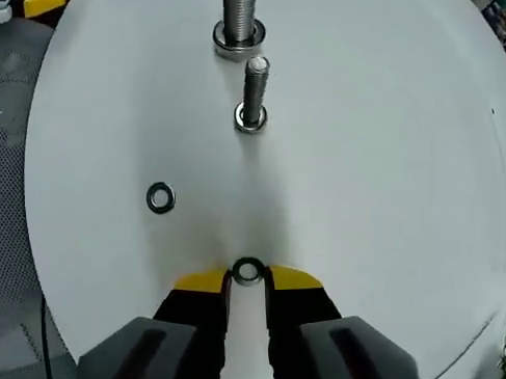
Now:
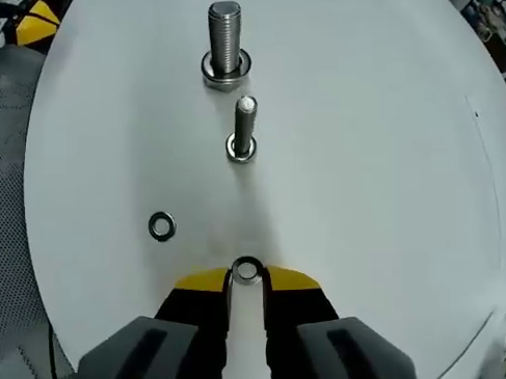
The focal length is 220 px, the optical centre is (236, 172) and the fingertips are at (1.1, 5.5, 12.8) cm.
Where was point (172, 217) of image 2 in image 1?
[172, 187]
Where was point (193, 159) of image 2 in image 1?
[199, 129]
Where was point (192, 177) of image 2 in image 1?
[196, 147]
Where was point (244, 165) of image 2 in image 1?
[253, 135]
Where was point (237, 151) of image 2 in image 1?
[246, 120]
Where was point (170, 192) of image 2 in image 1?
[173, 164]
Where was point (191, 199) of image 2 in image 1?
[194, 171]
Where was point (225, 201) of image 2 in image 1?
[230, 174]
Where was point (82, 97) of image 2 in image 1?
[89, 68]
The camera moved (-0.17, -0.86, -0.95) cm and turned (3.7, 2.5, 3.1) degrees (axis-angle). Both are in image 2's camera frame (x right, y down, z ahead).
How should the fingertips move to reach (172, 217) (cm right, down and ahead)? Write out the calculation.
Same point in image 1: (172, 187)
Lens distortion: small
Without the rotation = (172, 187) rotated by (-3.7, -2.5, -3.1) degrees = (162, 205)
Parallax in y = 205 − 217 = -12 px
Pixels from centre = 205 − 172 = 33 px
Depth = (focal length × move down − pixels from centre × move ahead) / parallax = (220 × (-0.86) − 33 × (-0.95)) / (-12) = (-189.2 − (-31.35)) / (-12) = -157.85 / (-12) = 13.2 cm
Right of the camera ≈ -4.0 cm
Down from the camera ≈ 2.8 cm
From the fingertips = (right, down, depth) − fingertips = (-4.0, 2.8, 13.2) − (1.1, 5.5, 12.8) = (-5.1, -2.7, 0.4) cm
Between the fingers? no
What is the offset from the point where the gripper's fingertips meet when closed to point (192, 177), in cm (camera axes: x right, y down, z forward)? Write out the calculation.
Same point in image 1: (196, 147)
Lens distortion: small
Without the rotation = (196, 147) rotated by (-3.7, -2.5, -3.1) degrees = (185, 164)
Parallax in y = 164 − 177 = -13 px
Pixels from centre = 164 − 172 = -8 px
Depth = (focal length × move down − pixels from centre × move ahead) / parallax = (220 × (-0.86) − (-8) × (-0.95)) / (-13) = (-189.2 − 7.6) / (-13) = -196.8 / (-13) = 15.1 cm
Right of the camera = (x − centre x) × depth / focal length = (192 − 236) × 15.1 / 220 = -3.0 cm
Down from the camera = (y − centre y) × depth / focal length = (177 − 172) × 15.1 / 220 = 0.3 cm
From the fingertips = (right, down, depth) − fingertips = (-3.0, 0.3, 15.1) − (1.1, 5.5, 12.8) = (-4.1, -5.2, 2.3) cm
Between the fingers? no
